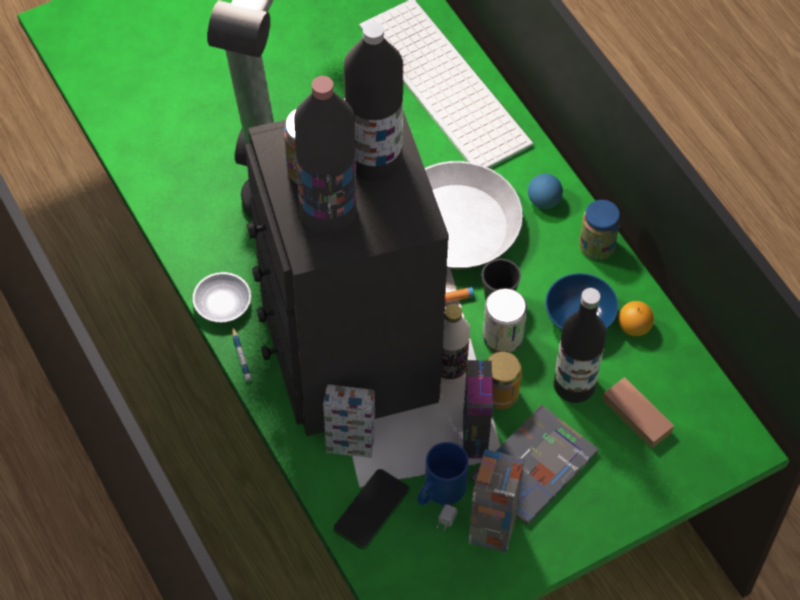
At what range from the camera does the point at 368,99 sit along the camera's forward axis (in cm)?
265.5

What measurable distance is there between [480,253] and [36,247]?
2.695ft

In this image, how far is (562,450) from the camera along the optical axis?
3160 mm

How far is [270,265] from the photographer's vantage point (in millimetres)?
2946

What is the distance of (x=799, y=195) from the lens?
4.25 meters

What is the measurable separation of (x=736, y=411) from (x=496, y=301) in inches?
18.52

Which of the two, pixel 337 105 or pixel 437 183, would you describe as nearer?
pixel 337 105

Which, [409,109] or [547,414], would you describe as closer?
[547,414]

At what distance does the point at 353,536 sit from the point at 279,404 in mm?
293

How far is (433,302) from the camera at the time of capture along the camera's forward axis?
9.591 ft

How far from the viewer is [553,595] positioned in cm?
371.7

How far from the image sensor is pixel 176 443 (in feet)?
12.78

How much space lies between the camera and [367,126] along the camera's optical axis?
271.1cm

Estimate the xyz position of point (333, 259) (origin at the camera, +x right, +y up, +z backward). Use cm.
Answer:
(-10.1, 6.2, -275.1)

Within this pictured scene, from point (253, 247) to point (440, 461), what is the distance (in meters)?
0.58

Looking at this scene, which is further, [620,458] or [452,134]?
[452,134]

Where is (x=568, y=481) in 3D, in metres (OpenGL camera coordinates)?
(0.292, -0.314, -3.134)
